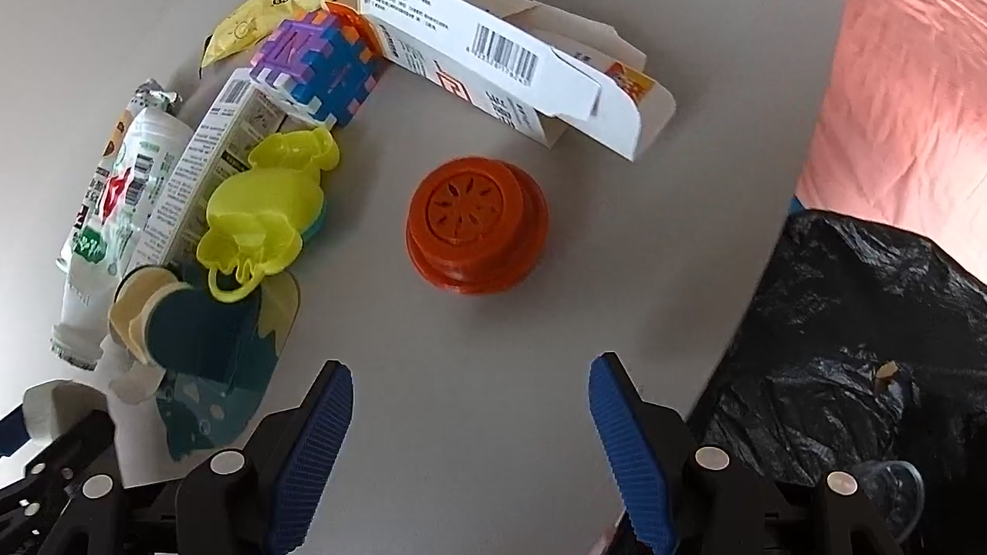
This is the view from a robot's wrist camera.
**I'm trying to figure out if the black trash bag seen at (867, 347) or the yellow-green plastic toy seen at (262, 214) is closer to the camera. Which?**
The yellow-green plastic toy is the nearer one.

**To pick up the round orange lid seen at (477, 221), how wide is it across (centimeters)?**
4.1 cm, roughly.

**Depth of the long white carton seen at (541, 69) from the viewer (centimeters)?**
Around 13.0 cm.

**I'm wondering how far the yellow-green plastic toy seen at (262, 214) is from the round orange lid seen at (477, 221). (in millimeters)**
About 81 mm.

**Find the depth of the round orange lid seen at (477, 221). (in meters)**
I'd say 0.135 m.

